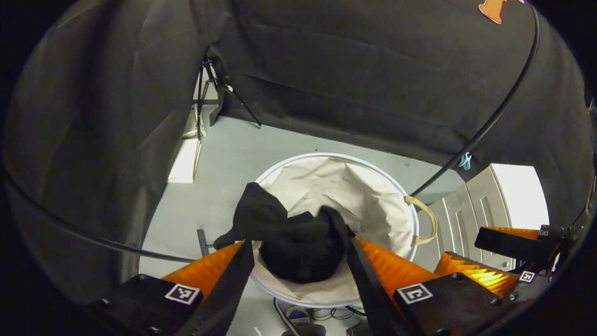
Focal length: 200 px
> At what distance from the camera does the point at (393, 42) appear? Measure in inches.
roughly 21.8 inches
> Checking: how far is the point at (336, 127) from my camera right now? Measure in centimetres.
roughly 94.8 centimetres
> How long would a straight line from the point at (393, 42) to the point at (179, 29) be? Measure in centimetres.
roughly 84.0 centimetres
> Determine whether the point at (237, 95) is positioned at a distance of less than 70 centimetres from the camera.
no
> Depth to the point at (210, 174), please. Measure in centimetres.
roughly 84.1 centimetres
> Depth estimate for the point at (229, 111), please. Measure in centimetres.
roughly 96.7 centimetres
